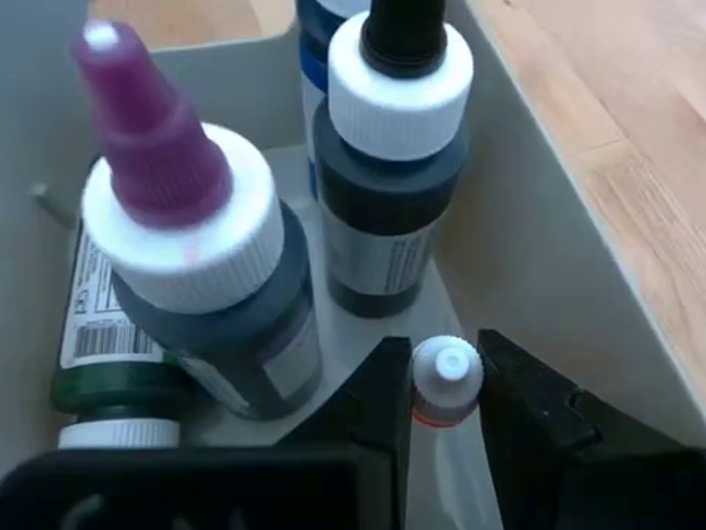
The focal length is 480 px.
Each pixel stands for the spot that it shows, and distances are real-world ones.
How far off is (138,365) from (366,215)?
68 mm

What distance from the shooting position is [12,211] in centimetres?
14.4

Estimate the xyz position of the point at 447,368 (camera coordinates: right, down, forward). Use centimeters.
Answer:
(1.9, 2.0, 9.1)

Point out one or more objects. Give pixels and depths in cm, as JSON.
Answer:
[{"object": "small white-capped bottle", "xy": [444, 379], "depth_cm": 9.1}]

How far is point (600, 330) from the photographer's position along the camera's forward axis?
0.315 feet

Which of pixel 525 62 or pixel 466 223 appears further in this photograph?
pixel 525 62

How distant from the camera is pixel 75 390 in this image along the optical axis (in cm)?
11.8

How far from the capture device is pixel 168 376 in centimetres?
12.6

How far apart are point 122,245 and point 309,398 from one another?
91mm

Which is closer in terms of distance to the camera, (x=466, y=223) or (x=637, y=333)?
(x=637, y=333)

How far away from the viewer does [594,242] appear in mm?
93

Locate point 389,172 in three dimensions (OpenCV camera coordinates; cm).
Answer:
(0.8, -1.9, 9.7)

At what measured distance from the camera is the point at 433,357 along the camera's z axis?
3.73 inches

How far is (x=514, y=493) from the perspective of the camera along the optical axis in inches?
2.94

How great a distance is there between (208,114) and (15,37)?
5.3 centimetres

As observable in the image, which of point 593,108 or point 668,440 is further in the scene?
point 593,108

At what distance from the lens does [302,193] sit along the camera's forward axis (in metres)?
0.183

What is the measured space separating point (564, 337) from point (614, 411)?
0.150 ft
